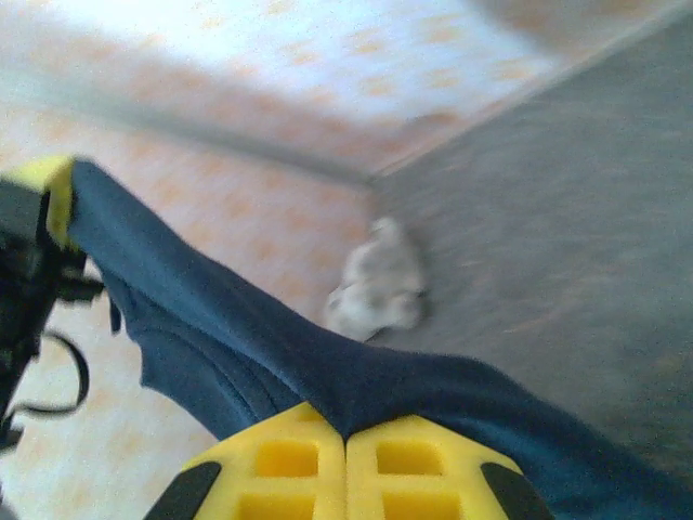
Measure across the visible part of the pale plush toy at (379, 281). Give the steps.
Actual size: about 14.4 cm
Edges: (344, 265), (423, 303)
Apparent size = sqrt((423 - 344)^2 + (303 - 265)^2) = 88 px
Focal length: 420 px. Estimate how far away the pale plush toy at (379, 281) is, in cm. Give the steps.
Distance = focal length * actual size / apparent size = 420 * 14.4 / 88 = 68.7 cm
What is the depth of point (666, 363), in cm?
37.5
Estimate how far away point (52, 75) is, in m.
0.67
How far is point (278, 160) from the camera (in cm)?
86.2
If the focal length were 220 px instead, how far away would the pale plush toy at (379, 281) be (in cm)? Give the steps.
Distance = focal length * actual size / apparent size = 220 * 14.4 / 88 = 36.0 cm
